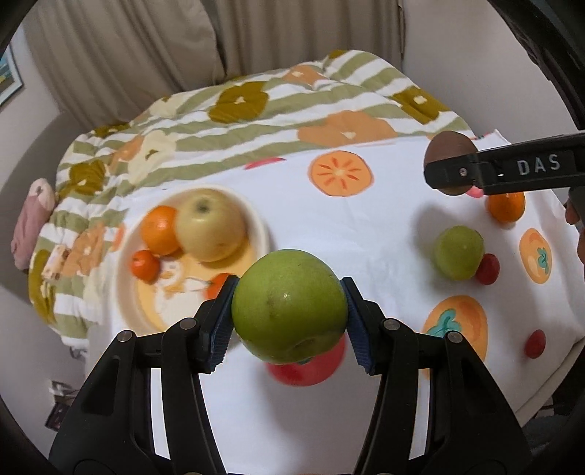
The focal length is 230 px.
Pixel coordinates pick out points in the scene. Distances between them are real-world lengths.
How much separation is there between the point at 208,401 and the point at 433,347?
20.1 cm

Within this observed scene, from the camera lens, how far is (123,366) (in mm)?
47

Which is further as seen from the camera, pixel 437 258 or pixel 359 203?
pixel 359 203

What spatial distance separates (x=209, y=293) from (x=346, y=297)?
5.11 inches

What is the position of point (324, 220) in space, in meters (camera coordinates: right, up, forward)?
(0.038, 0.004, 0.247)

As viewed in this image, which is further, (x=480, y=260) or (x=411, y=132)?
(x=411, y=132)

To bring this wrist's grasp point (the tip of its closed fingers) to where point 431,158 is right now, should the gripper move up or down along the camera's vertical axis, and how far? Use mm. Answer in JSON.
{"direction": "up", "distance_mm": 85}

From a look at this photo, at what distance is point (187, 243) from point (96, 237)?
0.672 meters

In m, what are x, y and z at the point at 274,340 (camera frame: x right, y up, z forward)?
(-0.006, -0.046, 0.081)

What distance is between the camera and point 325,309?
0.086m

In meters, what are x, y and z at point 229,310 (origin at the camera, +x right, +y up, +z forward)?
(-0.027, -0.039, 0.094)

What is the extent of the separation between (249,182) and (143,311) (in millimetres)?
216

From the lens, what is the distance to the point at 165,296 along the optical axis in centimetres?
21.6

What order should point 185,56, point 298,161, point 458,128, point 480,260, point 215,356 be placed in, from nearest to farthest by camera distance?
point 215,356
point 480,260
point 298,161
point 458,128
point 185,56

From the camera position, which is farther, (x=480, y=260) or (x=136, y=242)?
(x=136, y=242)

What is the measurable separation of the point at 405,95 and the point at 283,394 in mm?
956

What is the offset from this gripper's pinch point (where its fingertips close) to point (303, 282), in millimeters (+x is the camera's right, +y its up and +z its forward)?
(6, 11, -41)

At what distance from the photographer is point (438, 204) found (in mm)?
236

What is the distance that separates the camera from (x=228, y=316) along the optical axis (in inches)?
3.59

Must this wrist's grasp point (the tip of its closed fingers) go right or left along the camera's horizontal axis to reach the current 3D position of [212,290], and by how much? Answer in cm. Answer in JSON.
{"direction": "left", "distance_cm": 6.6}

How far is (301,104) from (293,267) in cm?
71.8

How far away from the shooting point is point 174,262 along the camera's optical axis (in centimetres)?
23.8

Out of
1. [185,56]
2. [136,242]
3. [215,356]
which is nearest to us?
[215,356]

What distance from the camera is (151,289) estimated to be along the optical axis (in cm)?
22.1

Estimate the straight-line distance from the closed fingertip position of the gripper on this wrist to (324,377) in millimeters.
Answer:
106

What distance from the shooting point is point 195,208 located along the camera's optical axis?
198 mm

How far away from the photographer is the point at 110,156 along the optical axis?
0.776 m
